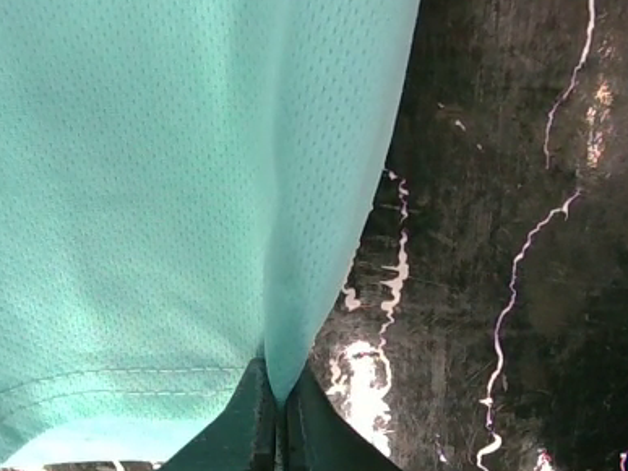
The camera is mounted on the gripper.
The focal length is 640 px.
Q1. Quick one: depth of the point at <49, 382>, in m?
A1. ~0.148 m

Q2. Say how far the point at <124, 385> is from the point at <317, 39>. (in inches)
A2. ~3.6 in

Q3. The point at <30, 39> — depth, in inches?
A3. ~4.6 in

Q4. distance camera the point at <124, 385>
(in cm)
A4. ~14.8 cm

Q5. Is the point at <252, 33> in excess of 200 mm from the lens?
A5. nope

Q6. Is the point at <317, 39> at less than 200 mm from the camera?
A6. yep

